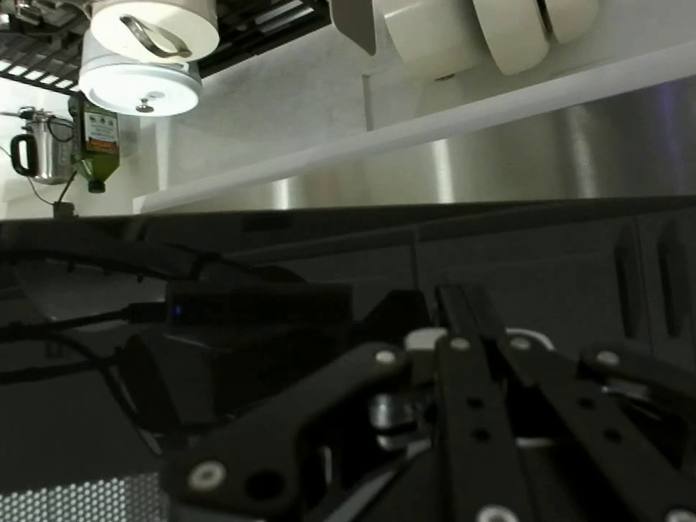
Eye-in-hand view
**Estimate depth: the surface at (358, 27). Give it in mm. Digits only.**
1030

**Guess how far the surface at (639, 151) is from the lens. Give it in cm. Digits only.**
31.6

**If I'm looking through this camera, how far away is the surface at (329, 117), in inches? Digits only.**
48.5

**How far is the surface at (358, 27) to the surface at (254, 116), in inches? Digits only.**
17.1

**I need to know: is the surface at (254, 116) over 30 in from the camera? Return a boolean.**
True

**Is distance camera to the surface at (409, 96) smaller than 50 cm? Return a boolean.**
False

